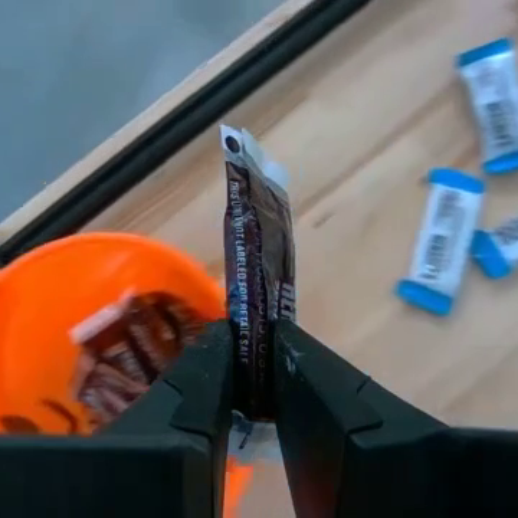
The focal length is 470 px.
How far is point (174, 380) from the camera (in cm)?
7.4
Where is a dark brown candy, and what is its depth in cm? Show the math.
Pixel: (259, 259)
Edges: (255, 142), (264, 421)
Size in pixels = √((264 − 255)² + (421 − 142)²) = 279 px
Actual size ≈ 6.8 cm
Distance from the camera = focal length × actual size ÷ size in pixels = 470 × 6.8 ÷ 279 = 11.5 cm
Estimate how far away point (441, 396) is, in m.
0.289
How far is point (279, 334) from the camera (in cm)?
9.5
